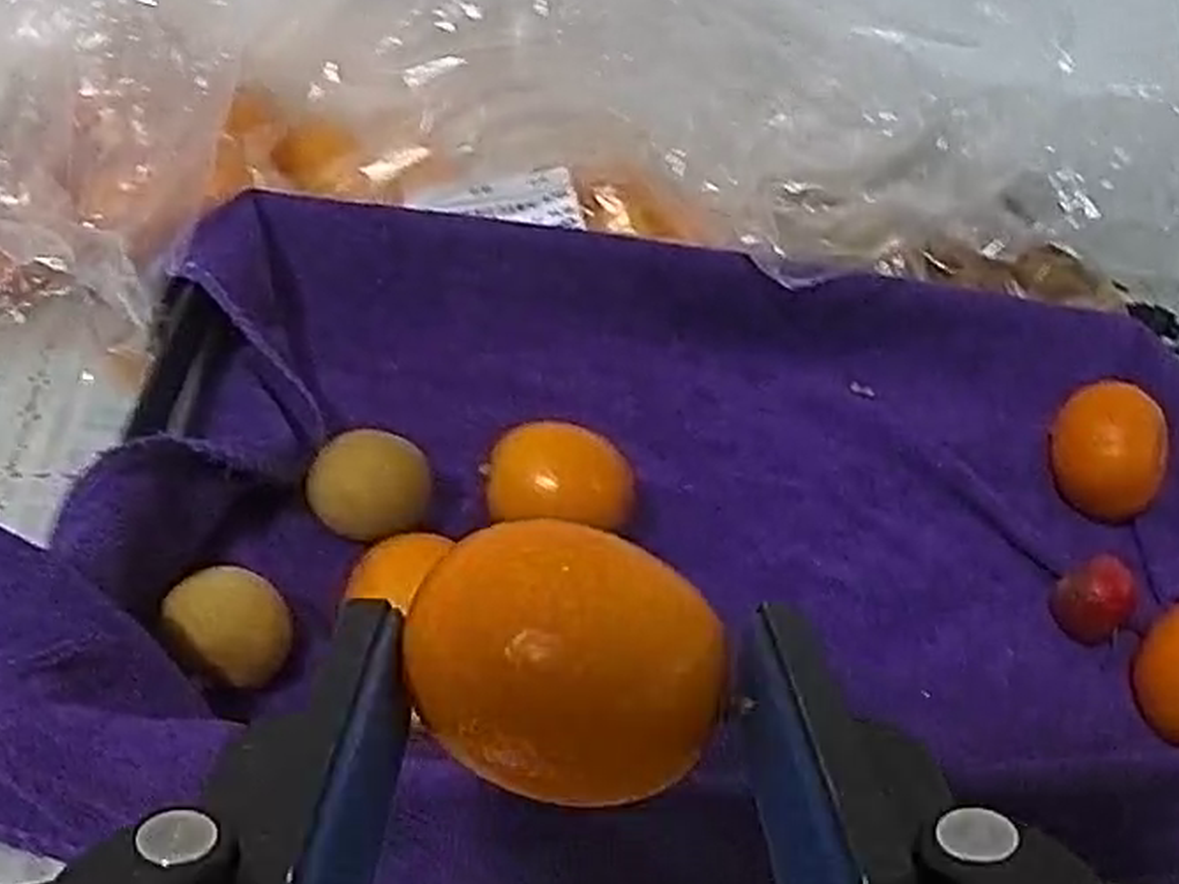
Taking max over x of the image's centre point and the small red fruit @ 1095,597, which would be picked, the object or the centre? The object
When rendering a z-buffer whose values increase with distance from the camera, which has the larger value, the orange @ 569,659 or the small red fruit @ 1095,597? The small red fruit
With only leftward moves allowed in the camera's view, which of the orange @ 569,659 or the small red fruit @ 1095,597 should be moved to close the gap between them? The small red fruit
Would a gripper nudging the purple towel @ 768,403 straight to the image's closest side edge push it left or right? Right
